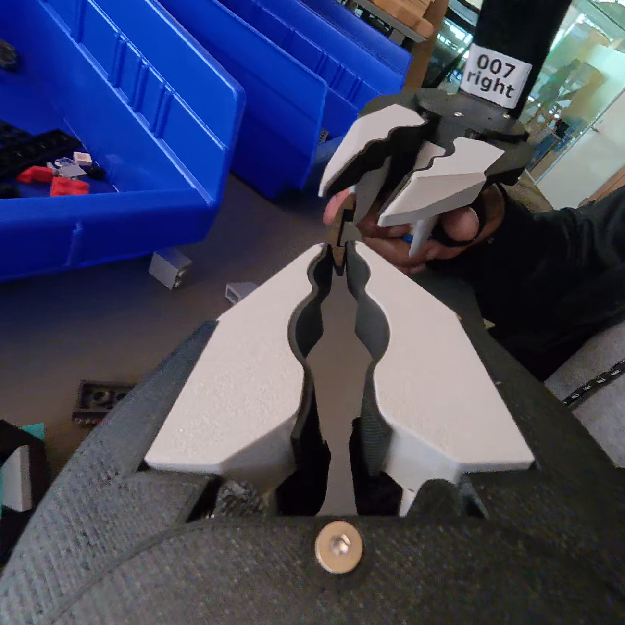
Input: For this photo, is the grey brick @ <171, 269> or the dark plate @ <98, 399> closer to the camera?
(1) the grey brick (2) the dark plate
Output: 2
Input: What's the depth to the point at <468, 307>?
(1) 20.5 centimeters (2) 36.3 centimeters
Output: 2
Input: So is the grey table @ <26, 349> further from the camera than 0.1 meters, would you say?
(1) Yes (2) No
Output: 1
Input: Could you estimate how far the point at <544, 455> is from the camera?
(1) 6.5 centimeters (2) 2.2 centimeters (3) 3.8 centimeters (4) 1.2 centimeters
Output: 1
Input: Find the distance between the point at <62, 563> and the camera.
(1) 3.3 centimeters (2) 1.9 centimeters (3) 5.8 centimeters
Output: 3
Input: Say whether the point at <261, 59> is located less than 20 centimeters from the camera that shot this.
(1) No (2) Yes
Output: 1
